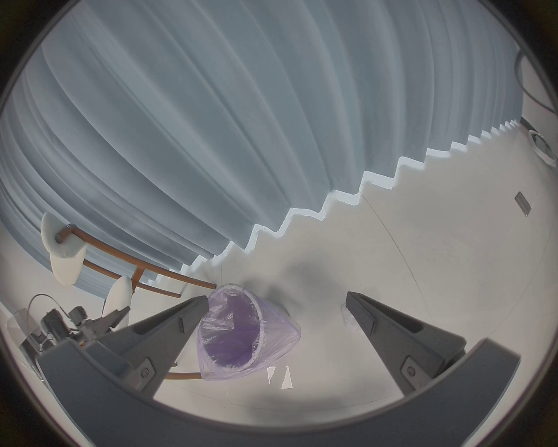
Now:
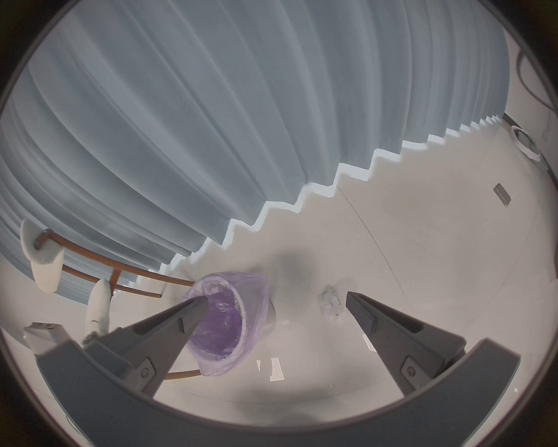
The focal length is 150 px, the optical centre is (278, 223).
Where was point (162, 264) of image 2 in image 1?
[184, 265]
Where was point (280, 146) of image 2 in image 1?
[307, 154]
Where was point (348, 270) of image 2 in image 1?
[372, 280]
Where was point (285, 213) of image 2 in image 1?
[309, 220]
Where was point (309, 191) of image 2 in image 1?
[333, 199]
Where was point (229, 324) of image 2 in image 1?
[246, 331]
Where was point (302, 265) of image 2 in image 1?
[325, 273]
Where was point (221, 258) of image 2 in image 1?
[243, 263]
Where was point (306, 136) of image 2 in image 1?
[333, 143]
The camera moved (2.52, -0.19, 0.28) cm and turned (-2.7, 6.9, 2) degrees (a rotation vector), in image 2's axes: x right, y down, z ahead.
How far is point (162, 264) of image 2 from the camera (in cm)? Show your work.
In image 1: (184, 265)
Lens distortion: too large to triangulate
Estimated depth ~ 83.4 cm
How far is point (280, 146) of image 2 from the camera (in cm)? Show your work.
In image 1: (307, 154)
Lens distortion: small
With the camera's turn undone = (307, 154) rotated by (2.7, -6.9, -2) degrees = (287, 146)
Disparity in x = 287 - 280 = 7 px, too small to triangulate
Estimated depth ~ 43.8 cm
